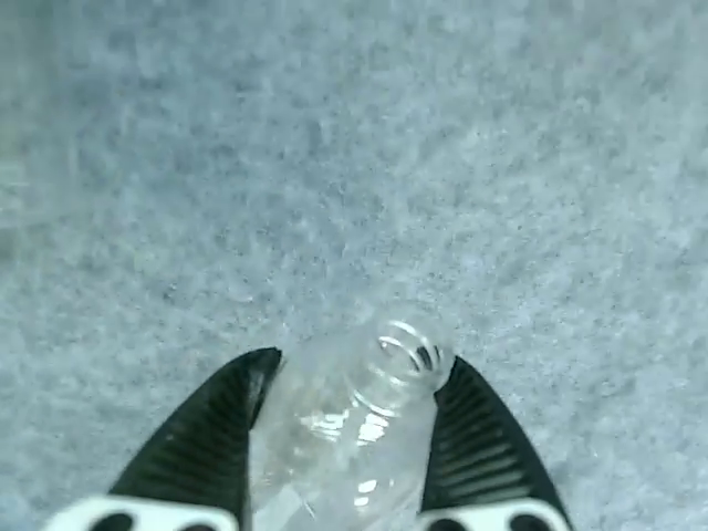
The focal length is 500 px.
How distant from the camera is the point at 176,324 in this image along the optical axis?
16.5cm

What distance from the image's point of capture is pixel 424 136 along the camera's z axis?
0.470 ft

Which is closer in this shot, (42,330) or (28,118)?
(28,118)

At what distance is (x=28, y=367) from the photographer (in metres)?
0.172

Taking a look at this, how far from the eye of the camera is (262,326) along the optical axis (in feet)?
0.544

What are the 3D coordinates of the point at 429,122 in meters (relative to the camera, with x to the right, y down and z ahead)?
(0.018, -0.041, 0.142)

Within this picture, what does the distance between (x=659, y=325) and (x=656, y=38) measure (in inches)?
3.51

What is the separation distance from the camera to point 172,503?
0.075m

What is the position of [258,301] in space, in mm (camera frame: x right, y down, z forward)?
(-35, 11, 162)

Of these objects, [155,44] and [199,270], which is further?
[199,270]

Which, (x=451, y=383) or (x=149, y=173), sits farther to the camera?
(x=149, y=173)

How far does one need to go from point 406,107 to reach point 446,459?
0.094 metres

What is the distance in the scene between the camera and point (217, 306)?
16.3 centimetres

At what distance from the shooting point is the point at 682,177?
14.8 centimetres

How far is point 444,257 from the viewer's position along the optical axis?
15.7cm

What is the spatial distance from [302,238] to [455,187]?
0.049m

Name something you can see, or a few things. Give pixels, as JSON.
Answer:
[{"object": "clear bottle", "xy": [354, 433]}]

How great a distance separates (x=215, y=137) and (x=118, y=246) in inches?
1.84
